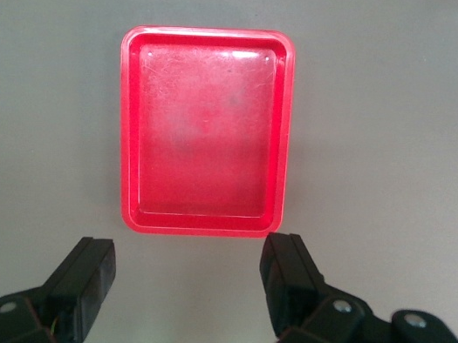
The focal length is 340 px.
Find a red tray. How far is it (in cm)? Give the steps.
Position in the image: (207, 90)
Opposite edges: (201, 235), (208, 28)
Size in the image = √((208 − 201)² + (235 − 28)²) = 207 px
True size ≈ 33.1 cm
Depth = focal length × true size / size in the image = 340 × 33.1 / 207 = 54.4 cm
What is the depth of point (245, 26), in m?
0.53
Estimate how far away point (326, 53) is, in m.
0.54
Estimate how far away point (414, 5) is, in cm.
52.5
